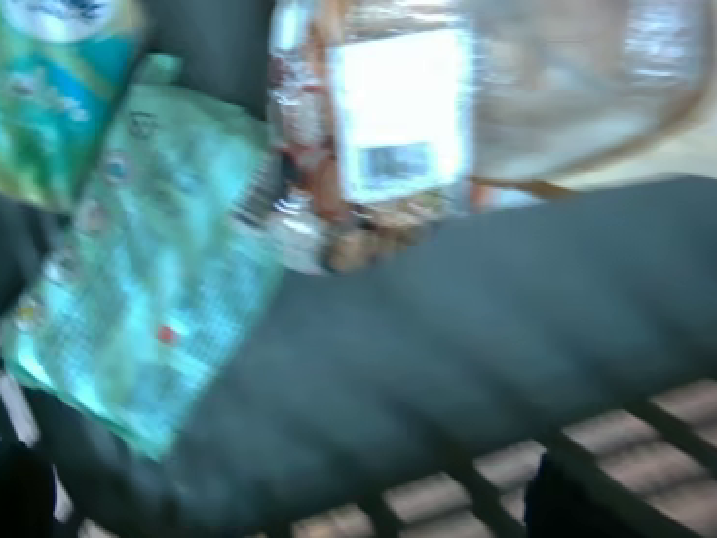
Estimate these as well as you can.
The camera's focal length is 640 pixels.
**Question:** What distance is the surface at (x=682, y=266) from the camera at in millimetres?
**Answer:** Approximately 270 mm.

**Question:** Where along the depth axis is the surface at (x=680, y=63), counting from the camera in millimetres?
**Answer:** Approximately 228 mm.

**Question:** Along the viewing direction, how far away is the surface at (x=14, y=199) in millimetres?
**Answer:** Approximately 214 mm.

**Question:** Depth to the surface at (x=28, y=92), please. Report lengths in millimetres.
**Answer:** Approximately 186 mm.

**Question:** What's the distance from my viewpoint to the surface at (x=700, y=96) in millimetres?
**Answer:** Approximately 237 mm.

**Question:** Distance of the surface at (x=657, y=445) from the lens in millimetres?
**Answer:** Approximately 236 mm.

